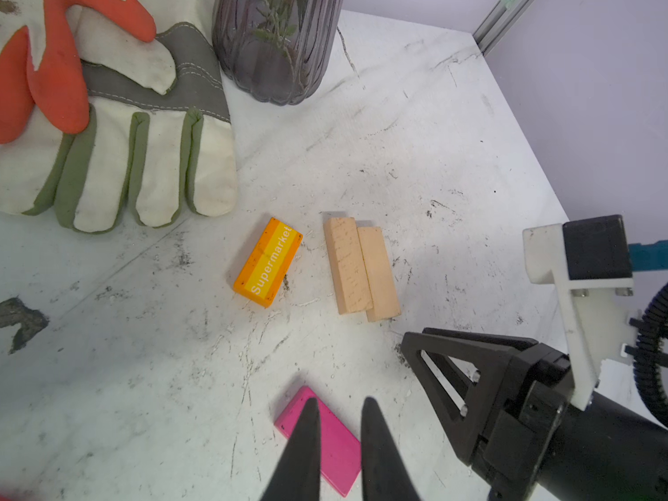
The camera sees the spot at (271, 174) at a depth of 261 mm.
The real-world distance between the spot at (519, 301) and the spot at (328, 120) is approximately 279 mm.
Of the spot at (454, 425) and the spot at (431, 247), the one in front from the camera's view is the spot at (454, 425).
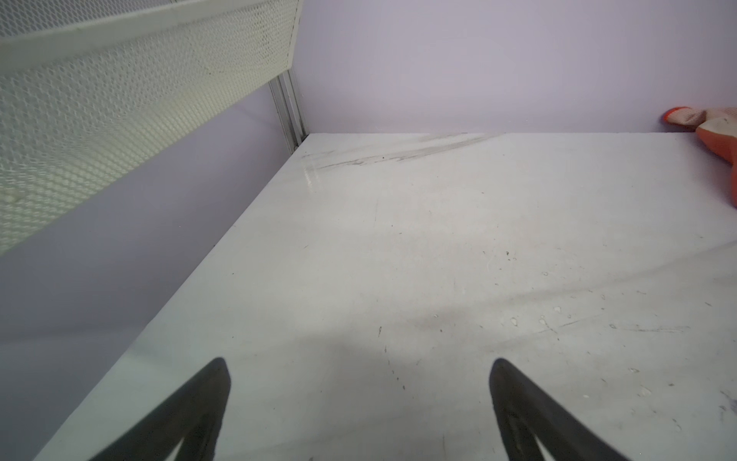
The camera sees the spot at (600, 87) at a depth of 330 mm.
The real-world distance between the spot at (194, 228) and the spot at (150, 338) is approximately 138 mm.
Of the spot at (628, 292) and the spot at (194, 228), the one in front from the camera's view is the spot at (628, 292).
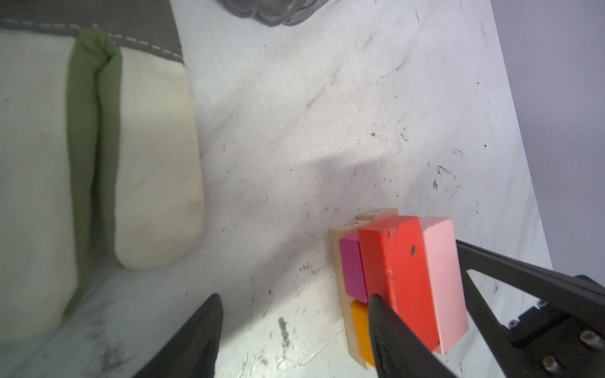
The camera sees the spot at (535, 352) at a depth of 117 mm.
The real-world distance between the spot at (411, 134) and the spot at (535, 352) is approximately 148 mm.
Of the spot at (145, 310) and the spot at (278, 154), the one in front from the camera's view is the spot at (145, 310).
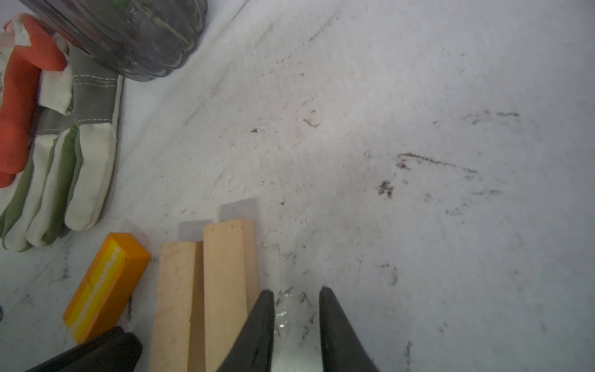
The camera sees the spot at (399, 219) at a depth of 101 mm.
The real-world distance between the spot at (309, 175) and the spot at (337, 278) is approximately 52 mm.
